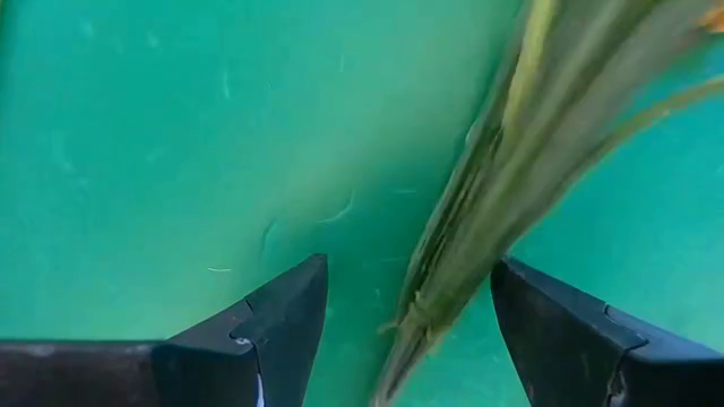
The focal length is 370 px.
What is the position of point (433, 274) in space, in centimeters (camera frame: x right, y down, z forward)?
(2.1, 2.1, 11.3)

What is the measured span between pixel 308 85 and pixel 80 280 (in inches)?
4.09

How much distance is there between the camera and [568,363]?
0.063 m

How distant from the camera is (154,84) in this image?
0.120m

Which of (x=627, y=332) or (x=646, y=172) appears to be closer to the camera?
(x=627, y=332)

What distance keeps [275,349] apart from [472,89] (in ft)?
0.307

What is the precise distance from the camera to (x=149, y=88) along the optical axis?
0.120 metres

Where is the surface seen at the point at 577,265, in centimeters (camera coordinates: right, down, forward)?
(6.6, 1.8, 11.3)

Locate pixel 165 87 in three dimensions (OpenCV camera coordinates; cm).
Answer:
(-6.6, -3.9, 12.0)

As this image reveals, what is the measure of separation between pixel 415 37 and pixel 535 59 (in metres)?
0.036

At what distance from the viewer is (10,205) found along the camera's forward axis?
12.5 centimetres

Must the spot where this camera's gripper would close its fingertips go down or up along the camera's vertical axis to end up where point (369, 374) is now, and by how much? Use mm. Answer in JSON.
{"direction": "down", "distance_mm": 38}

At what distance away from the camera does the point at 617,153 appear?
109 millimetres

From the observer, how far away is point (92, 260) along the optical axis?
0.412ft

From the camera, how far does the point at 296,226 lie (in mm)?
121

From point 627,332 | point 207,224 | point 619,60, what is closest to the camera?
point 627,332

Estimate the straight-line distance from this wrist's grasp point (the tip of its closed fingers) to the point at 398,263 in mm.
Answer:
10

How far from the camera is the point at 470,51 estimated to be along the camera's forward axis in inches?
4.48

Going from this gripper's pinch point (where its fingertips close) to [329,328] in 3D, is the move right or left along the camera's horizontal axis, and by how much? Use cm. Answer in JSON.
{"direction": "left", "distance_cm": 2.2}

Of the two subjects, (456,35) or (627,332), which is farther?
(456,35)

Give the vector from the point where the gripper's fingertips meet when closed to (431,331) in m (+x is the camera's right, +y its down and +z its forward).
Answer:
(0.010, 0.020, 0.005)

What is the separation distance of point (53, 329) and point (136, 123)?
79mm

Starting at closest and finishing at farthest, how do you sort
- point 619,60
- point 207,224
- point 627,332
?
point 627,332, point 619,60, point 207,224

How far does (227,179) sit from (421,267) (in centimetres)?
6.9

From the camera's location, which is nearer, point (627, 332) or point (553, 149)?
point (627, 332)

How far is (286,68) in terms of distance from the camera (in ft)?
0.386
